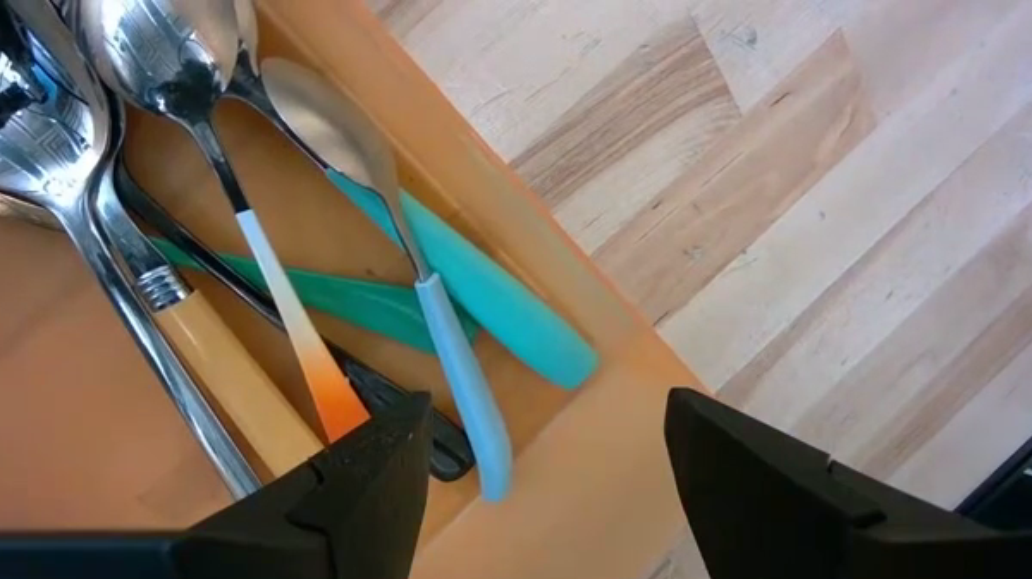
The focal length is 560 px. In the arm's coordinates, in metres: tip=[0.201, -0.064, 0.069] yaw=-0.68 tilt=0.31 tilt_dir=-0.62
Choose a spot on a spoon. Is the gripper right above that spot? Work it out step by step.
Spoon: pixel (38, 155)
Spot straight below the gripper: (468, 311)
Error right in the picture ≈ -0.097 m
Error up in the picture ≈ 0.049 m
Picture right, in the arm's axes = (cos(yaw), sin(yaw)) = (cos(-0.68), sin(-0.68)) = (0.778, -0.629)
Picture up, in the arm's axes = (-sin(yaw), cos(yaw)) = (0.629, 0.778)
Move = error right × picture right + error up × picture up = -0.097 × (0.778, -0.629) + 0.049 × (0.629, 0.778) = (-0.045, 0.099) m
Goal = tip + move = (0.201, -0.064) + (-0.045, 0.099) = (0.156, 0.035) m
Length of the move = √((-0.045)² + 0.099²) = 0.109 m
Lined up (within 0.02 m)? 0.109 ≥ 0.02, so no
